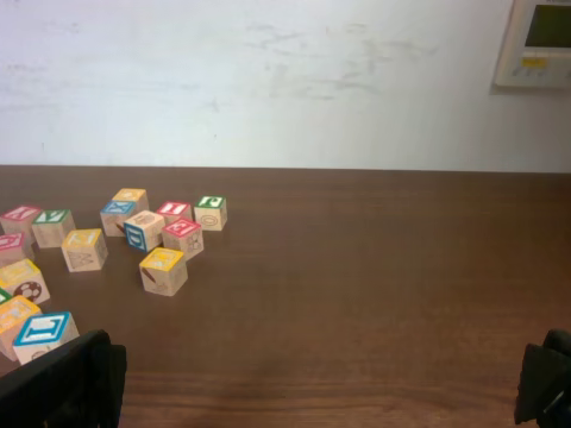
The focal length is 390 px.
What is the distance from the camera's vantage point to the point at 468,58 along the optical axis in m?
0.549

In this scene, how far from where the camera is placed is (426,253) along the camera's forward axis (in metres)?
0.427

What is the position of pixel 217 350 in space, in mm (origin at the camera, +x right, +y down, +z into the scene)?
(-54, 108, 309)

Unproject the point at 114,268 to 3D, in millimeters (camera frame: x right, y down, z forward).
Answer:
(-172, 55, 399)

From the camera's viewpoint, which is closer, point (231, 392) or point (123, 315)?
point (231, 392)

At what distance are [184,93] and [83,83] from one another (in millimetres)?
142

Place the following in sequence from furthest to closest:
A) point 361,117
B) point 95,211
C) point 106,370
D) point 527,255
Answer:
point 361,117 → point 95,211 → point 527,255 → point 106,370

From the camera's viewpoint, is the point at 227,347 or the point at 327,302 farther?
the point at 327,302

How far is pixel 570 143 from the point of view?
2.021 feet

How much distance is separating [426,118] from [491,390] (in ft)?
1.403

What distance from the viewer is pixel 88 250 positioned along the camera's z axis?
38.4 centimetres

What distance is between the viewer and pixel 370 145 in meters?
0.613

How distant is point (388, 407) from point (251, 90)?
17.86 inches

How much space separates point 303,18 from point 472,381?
0.474 metres

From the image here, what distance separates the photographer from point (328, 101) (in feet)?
1.893

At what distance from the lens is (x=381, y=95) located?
1.883ft

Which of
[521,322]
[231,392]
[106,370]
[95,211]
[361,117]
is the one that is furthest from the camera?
[361,117]

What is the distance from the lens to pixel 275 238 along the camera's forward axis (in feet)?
1.477

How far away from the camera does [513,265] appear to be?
16.07 inches

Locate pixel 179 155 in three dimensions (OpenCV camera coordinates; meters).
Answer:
(-0.167, -0.093, 0.617)

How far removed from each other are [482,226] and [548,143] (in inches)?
10.54

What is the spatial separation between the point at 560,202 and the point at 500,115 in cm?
16.0

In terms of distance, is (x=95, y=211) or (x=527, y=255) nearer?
(x=527, y=255)
